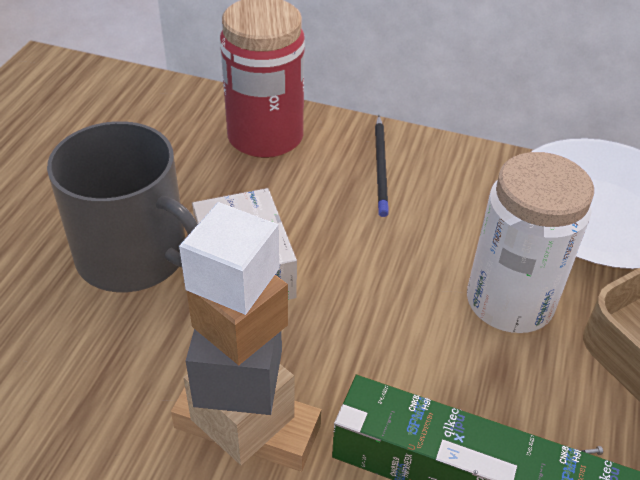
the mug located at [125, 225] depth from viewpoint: 57 cm
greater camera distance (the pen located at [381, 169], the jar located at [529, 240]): the pen
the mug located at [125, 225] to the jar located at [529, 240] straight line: 28 cm
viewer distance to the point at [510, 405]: 55 cm
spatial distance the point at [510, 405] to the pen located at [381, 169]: 25 cm
